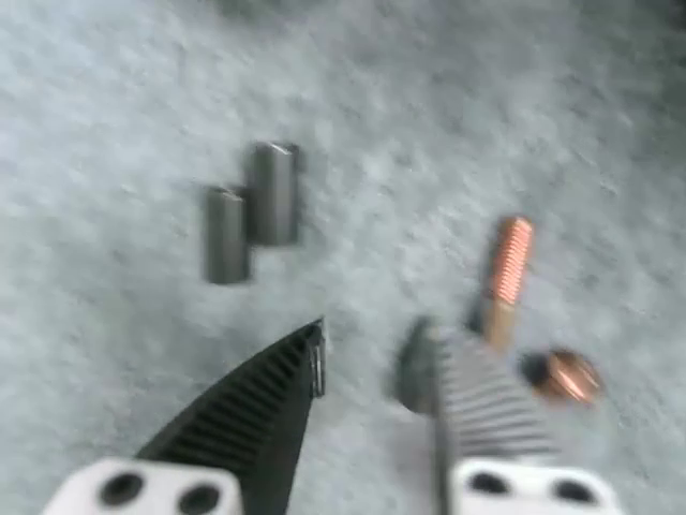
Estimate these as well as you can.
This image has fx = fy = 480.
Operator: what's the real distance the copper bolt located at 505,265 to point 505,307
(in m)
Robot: 0.016 m
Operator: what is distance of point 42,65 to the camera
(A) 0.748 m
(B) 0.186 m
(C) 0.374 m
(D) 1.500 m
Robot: (B) 0.186 m
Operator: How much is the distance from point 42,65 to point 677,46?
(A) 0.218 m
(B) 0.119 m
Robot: (A) 0.218 m
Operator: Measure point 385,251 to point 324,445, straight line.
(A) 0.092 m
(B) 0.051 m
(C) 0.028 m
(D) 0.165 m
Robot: (A) 0.092 m
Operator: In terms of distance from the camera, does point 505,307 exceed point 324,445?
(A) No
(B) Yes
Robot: (A) No
